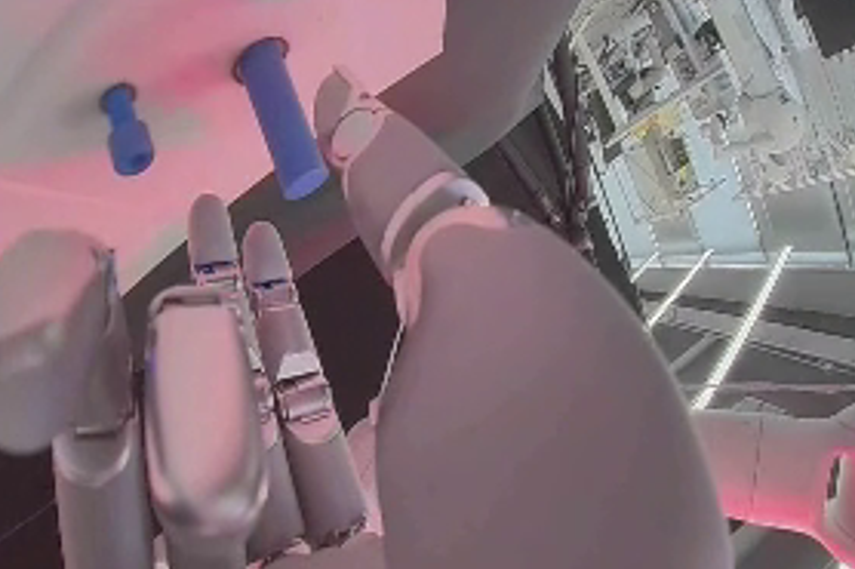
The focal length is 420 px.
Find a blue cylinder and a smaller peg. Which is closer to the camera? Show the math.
Blue cylinder: pixel (275, 115), depth ≈ 13.2 cm
Smaller peg: pixel (124, 127), depth ≈ 10.3 cm
Compare the depths: 10.3 < 13.2
Closer: smaller peg
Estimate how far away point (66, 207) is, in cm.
13.6
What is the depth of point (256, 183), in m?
0.25
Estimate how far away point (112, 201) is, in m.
0.15
